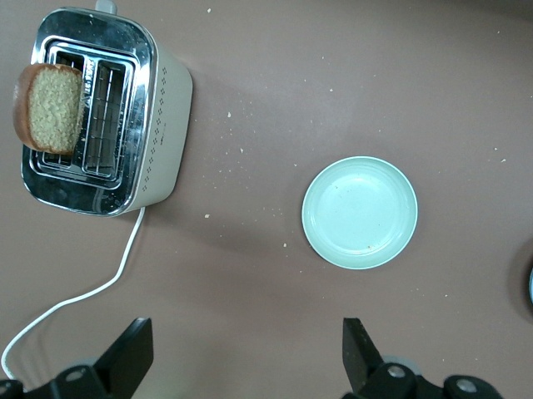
the toaster near (121, 169) in-plane end effector correction: left 17.5 cm; up 8.2 cm
end effector centering move for the mint-green plate near (360, 209): right 17.0 cm; up 1.4 cm
remaining fingertip advance to the bread slice near (47, 95): 21.6 cm
fingertip approach distance the mint-green plate near (360, 209): 40.9 cm
forward reach from the gripper tips to the toaster near (121, 169): 24.5 cm
the bread slice near (47, 95) vertical offset from gripper line, tool frame: up 16.7 cm
lateral correction for the bread slice near (47, 95): left 24.4 cm
